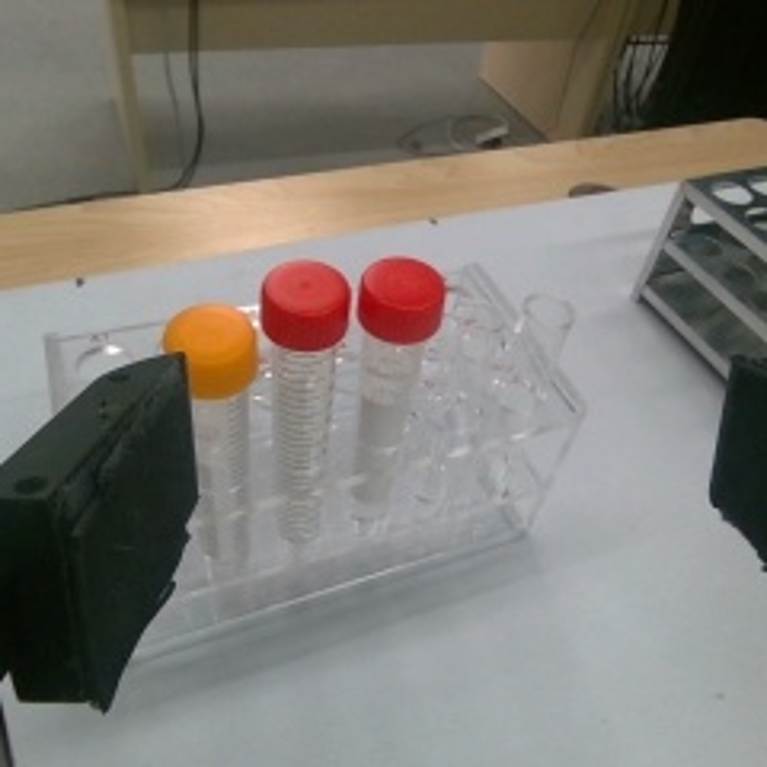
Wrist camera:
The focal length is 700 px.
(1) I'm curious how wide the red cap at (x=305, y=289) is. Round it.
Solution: 2 centimeters
